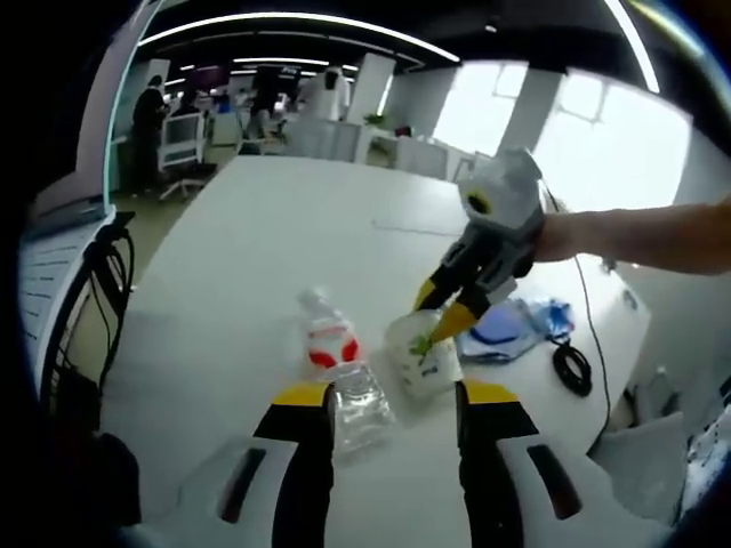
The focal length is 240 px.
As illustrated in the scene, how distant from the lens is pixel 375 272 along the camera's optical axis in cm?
39.6

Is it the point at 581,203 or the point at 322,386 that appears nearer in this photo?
the point at 322,386

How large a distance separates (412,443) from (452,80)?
16.382 ft

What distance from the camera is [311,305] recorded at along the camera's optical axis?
251 mm

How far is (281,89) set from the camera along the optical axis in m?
2.10

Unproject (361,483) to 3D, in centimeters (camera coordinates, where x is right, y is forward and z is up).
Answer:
(-2.4, 15.6, -17.5)

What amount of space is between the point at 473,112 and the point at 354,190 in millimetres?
3626

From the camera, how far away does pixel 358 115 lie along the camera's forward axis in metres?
4.38

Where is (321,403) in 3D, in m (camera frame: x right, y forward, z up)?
(-0.028, 0.088, -0.050)

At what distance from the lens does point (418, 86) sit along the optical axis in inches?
158.71

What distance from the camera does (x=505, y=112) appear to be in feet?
8.08

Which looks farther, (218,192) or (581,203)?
(581,203)

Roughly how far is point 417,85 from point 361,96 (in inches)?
50.43

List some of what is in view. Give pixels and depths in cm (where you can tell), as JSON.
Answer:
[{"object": "coiled black cable", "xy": [575, 368]}, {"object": "white table", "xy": [297, 228], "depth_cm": 43.6}, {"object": "white paper cup", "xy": [420, 353], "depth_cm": 22.7}, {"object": "blue-and-white packet", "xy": [514, 325], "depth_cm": 37.3}, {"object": "clear water bottle", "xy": [339, 371]}]

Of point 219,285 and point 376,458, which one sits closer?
point 376,458

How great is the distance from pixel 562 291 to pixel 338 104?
265.5cm

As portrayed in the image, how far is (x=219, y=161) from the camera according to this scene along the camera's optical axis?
2.68 metres

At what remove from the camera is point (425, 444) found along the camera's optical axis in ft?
0.66
